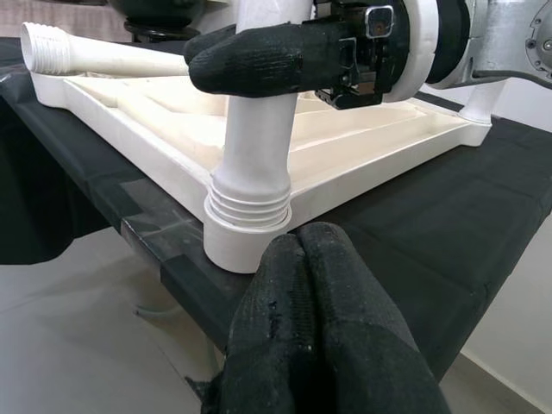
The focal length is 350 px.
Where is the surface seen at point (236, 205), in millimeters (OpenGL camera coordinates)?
(-25, 1, -214)

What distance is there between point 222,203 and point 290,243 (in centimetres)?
14.0

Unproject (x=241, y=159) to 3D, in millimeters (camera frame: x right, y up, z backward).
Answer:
(-21, 27, -196)

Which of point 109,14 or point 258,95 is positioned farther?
point 109,14

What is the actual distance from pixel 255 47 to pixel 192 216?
172 millimetres

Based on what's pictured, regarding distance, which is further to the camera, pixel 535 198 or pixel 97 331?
pixel 97 331

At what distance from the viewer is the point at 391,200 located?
0.35 metres

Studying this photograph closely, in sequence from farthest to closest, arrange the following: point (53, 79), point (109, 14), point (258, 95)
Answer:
point (109, 14)
point (53, 79)
point (258, 95)

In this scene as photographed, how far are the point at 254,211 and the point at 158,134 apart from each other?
0.15 m

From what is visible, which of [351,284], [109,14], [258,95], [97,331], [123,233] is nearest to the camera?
[351,284]

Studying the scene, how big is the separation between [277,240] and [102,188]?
0.26 meters

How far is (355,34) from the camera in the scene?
0.15 metres

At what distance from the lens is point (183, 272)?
0.751 feet

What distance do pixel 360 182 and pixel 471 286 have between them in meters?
0.12

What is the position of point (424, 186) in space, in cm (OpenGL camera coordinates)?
(16.8, 2.4, -39.8)

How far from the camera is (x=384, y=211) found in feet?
1.10

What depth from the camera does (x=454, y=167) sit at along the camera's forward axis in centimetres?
46.8

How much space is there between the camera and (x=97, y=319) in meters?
0.90

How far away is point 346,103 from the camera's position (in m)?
0.17

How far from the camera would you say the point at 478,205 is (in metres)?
0.39

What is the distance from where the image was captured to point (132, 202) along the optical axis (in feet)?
0.94

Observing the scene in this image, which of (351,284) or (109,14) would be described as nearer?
(351,284)

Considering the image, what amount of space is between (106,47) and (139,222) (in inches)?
9.52
